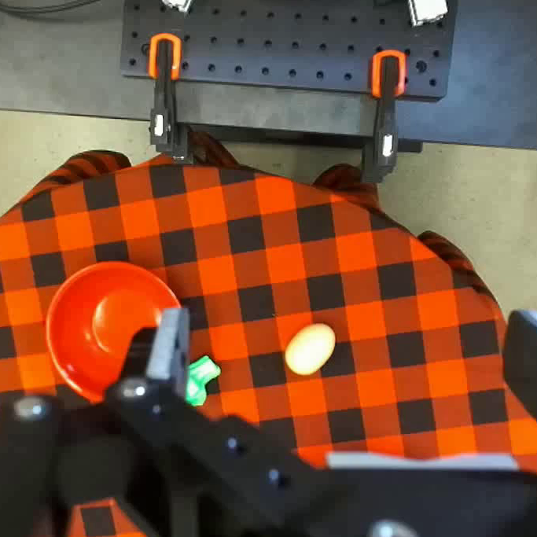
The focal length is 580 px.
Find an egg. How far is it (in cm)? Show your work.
Location: (313, 343)
Edges: (289, 369), (330, 327)
Apparent span = sqrt((330 - 289)^2 + (369 - 327)^2) = 59 px
Physical span ≈ 6.7 cm
Depth = focal length * physical span / apparent span = 580 * 6.7 / 59 = 65.9 cm
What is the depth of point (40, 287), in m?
0.72
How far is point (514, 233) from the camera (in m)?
1.33
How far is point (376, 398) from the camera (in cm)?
68.2
